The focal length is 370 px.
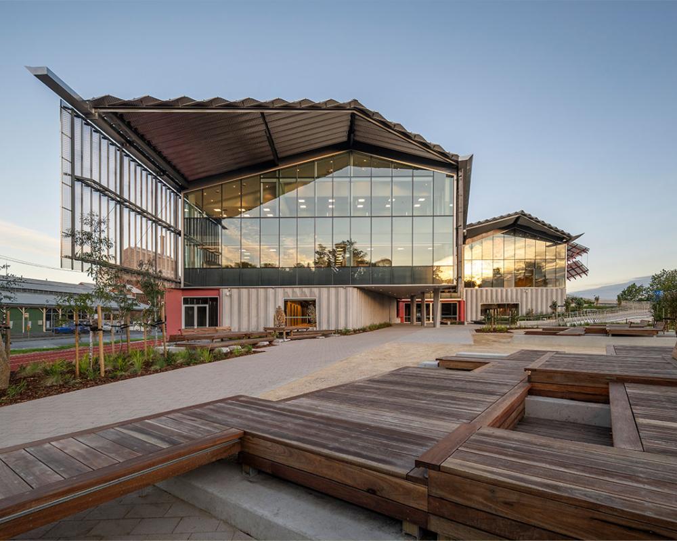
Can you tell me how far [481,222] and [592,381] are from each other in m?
31.1

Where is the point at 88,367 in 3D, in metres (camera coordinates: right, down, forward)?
(-6.13, 2.38, 9.00)

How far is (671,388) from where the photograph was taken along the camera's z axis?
4496 mm

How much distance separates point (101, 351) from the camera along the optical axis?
8.92m

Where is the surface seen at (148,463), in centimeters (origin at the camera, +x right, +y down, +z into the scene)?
(-126, 128, 244)

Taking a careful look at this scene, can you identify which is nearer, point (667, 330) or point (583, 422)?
point (583, 422)

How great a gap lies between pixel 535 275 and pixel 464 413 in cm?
3814

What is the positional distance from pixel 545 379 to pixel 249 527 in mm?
4386

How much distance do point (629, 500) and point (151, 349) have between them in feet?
40.9

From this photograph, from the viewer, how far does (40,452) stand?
277cm

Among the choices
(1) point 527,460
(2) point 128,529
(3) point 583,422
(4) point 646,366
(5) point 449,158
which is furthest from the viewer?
(5) point 449,158

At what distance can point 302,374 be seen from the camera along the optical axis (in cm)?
927

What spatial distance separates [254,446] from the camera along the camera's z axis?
2.93 meters

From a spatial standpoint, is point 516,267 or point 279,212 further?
point 516,267

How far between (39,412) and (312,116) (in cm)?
1780

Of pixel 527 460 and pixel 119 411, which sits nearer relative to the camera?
pixel 527 460

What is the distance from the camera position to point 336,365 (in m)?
10.6

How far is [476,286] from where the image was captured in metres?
37.8

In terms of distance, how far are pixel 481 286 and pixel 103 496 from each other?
3899 cm

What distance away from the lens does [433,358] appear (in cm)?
1159

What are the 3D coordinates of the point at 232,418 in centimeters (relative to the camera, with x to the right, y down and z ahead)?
(-99, 138, 342)

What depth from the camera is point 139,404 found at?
649 cm

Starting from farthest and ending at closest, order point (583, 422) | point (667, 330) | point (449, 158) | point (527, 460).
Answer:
point (449, 158) → point (667, 330) → point (583, 422) → point (527, 460)
